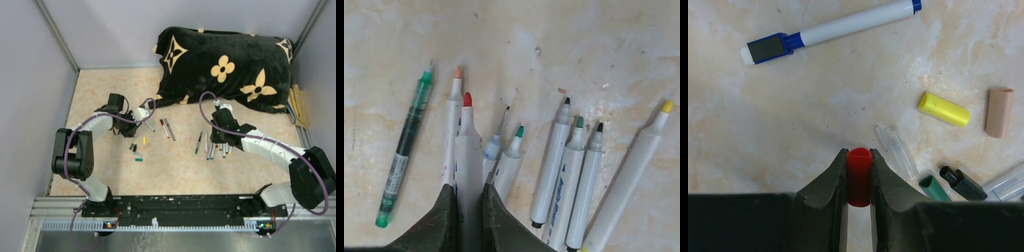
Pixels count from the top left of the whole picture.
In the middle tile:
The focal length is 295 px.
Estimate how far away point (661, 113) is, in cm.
17.3
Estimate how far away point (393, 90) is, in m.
0.20
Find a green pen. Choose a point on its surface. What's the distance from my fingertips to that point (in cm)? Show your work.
Where the fingertips would meet: at (473, 191), depth ≈ 14.9 cm
Green pen: at (406, 145), depth ≈ 19.8 cm
Ahead = object depth - fingertip depth = 19.8 - 14.9 = 4.9 cm
Right of the fingertips ≈ -4.6 cm
Down from the fingertips ≈ -2.4 cm
Total distance = √(ahead² + right² + down²) = √(4.9² + (-4.6)² + (-2.4)²) = 7.1 cm
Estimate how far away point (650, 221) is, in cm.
19.2
